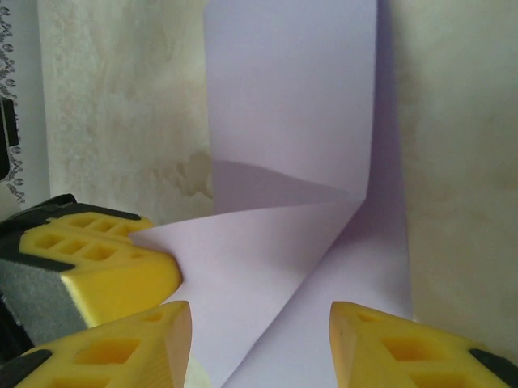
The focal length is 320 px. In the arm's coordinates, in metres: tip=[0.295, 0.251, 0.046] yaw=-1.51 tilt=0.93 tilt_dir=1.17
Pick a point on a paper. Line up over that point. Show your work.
Paper: at (291, 98)
Going straight down, the gripper lands at: (335, 288)
Gap right in the image ≈ -0.021 m
Gap up in the image ≈ 0.071 m
Image right, in the arm's axes = (cos(yaw), sin(yaw)) = (cos(-1.51), sin(-1.51)) = (0.061, -0.998)
Image up, in the arm's axes = (-sin(yaw), cos(yaw)) = (0.998, 0.061)
Move = gap right × image right + gap up × image up = -0.021 × (0.061, -0.998) + 0.071 × (0.998, 0.061) = (0.070, 0.025) m
Target = tip + move = (0.295, 0.251) + (0.070, 0.025) = (0.365, 0.276) m
Length of the move = √(0.070² + 0.025²) = 0.074 m
Lined up before moving (within 0.02 m)? 0.074 ≥ 0.02, so no
